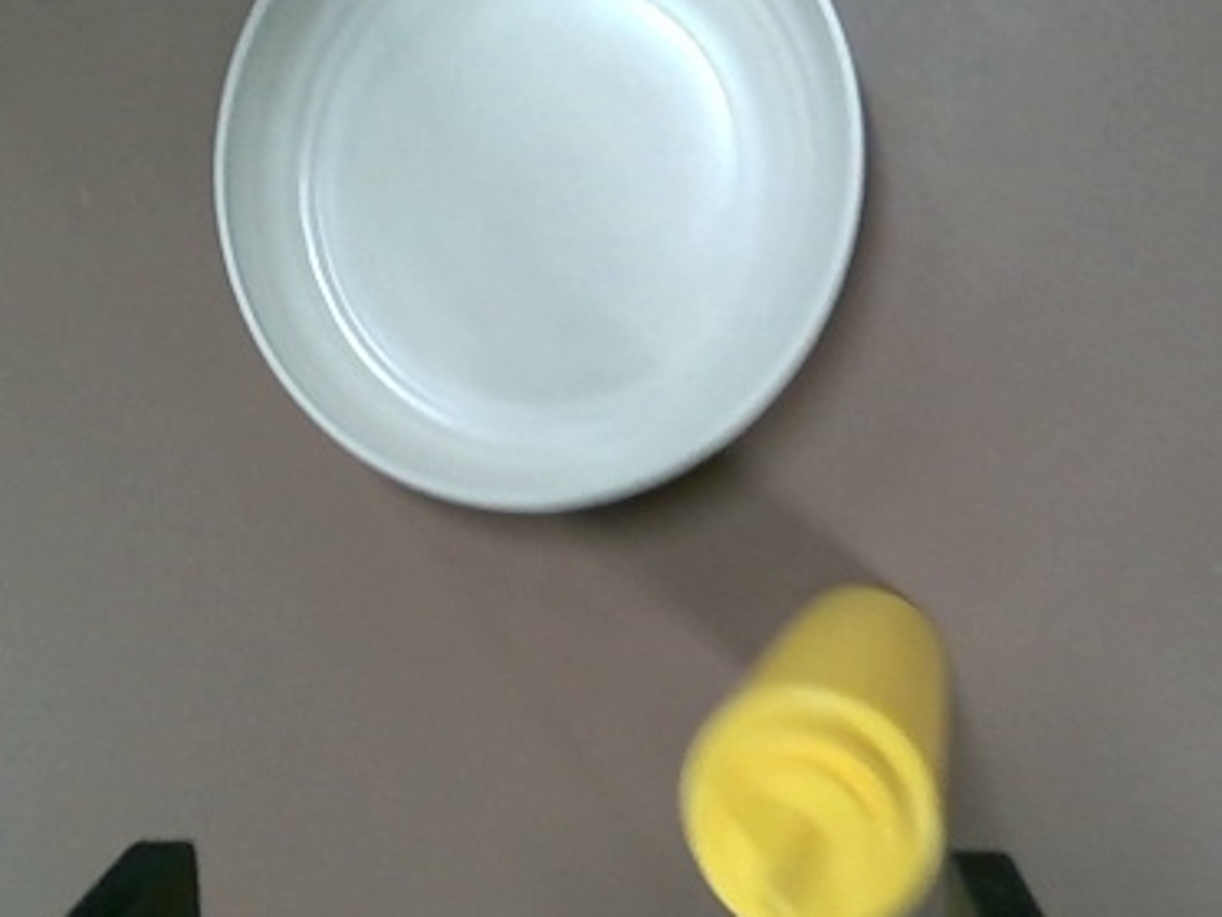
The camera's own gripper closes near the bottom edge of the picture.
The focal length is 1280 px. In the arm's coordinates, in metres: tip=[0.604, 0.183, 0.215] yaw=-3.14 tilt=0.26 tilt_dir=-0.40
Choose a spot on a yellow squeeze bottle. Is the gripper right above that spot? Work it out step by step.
Yellow squeeze bottle: pixel (809, 774)
Where the gripper would land: (718, 712)
Error right in the image ≈ 0.019 m
Error up in the image ≈ -0.008 m
Image right, in the arm's axes = (cos(yaw), sin(yaw)) = (cos(-3.14), sin(-3.14)) = (-1.000, -0.002)
Image up, in the arm's axes = (-sin(yaw), cos(yaw)) = (0.002, -1.000)
Move = error right · image right + error up · image up = 0.019 · (-1.000, -0.002) + (-0.008) · (0.002, -1.000) = (-0.019, 0.008) m
New position = tip + move = (0.604, 0.183) + (-0.019, 0.008) = (0.585, 0.191) m
Distance to move = √((-0.019)² + 0.008²) = 0.021 m
Lined up (within 0.02 m)? 0.021 ≥ 0.02, so no
